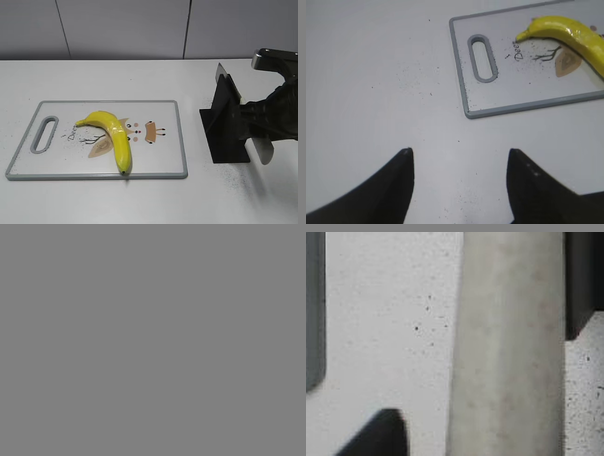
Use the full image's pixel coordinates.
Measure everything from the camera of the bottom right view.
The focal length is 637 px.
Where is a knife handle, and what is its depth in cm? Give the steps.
Position in the image: (503, 297)
Endpoints: (454, 346), (563, 350)
Apparent size = √((563 - 454)² + (350 - 346)²) = 109 px
True size ≈ 1.7 cm
Depth = focal length · true size / apparent size = 637 · 1.7 / 109 = 9.9 cm
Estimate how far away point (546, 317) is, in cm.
10.0
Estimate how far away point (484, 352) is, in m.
0.10
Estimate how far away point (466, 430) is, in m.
0.10
